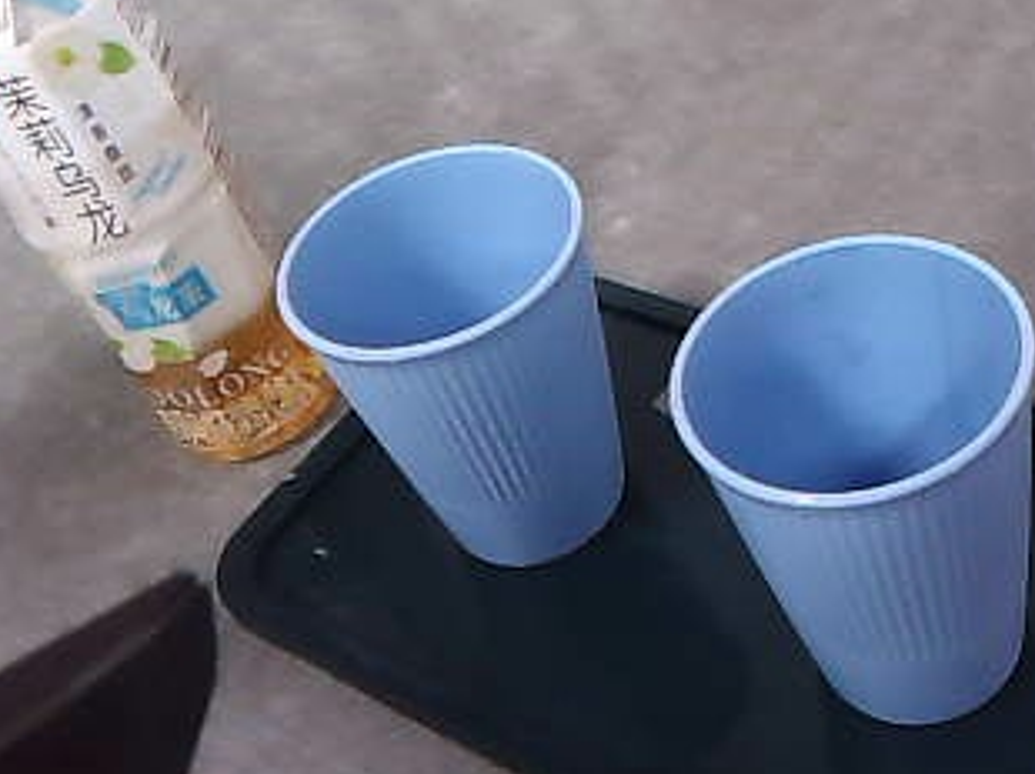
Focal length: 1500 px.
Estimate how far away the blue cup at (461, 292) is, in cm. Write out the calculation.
True size ≈ 12.0 cm
Opposite edges: (371, 176), (619, 498)
Size in the image = √((619 − 371)² + (498 − 176)²) = 406 px
Depth = focal length × true size ÷ size in the image = 1500 × 12.0 ÷ 406 = 44.3 cm
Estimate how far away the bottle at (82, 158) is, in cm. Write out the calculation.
True size ≈ 5.6 cm
Opposite edges: (8, 209), (179, 93)
Size in the image = √((179 − 8)² + (209 − 93)²) = 207 px
Depth = focal length × true size ÷ size in the image = 1500 × 5.6 ÷ 207 = 40.6 cm
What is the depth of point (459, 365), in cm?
37.6
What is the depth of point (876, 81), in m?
0.595
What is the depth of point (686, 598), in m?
0.430
